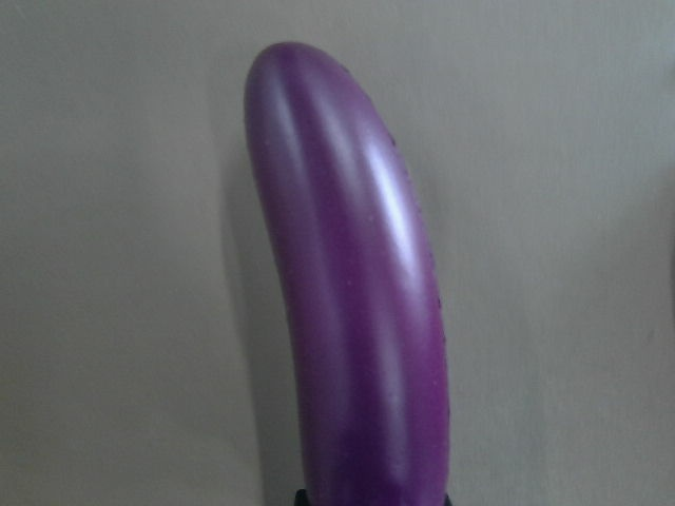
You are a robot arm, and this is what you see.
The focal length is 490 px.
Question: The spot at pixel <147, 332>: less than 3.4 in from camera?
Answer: no

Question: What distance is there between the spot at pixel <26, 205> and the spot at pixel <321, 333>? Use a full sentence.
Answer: The distance separating the spot at pixel <26, 205> and the spot at pixel <321, 333> is roughly 4.7 in.

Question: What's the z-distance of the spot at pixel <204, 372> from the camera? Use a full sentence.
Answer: The range from the camera to the spot at pixel <204, 372> is 6.6 in.

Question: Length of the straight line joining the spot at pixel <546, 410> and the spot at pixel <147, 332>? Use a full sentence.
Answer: The direct distance between the spot at pixel <546, 410> and the spot at pixel <147, 332> works out to 5.6 in.

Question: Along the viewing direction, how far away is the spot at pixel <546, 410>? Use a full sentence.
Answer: From the lens, the spot at pixel <546, 410> is about 6.8 in away.

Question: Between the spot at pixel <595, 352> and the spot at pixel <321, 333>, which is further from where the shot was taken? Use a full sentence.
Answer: Comparing the spot at pixel <321, 333> with the spot at pixel <595, 352>, the object at greater depth is the spot at pixel <595, 352>.

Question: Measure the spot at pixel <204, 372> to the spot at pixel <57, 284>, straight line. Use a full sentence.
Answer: distance from the spot at pixel <204, 372> to the spot at pixel <57, 284> is roughly 2.3 in

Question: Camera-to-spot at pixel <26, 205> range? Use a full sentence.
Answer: The distance from the camera to the spot at pixel <26, 205> is 6.5 in.

